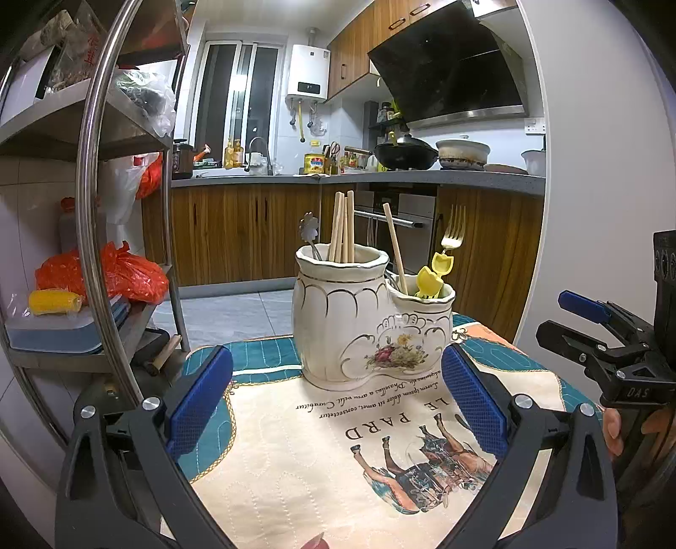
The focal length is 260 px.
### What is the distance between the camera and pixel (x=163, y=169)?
Maybe 65.1 centimetres.

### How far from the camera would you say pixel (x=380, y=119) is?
Its depth is about 170.1 centimetres.

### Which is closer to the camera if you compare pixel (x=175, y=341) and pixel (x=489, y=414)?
Going with pixel (x=489, y=414).

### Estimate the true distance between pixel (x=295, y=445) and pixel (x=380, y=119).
206.5 centimetres

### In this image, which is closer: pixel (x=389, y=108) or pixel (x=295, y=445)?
Pixel (x=295, y=445) is in front.

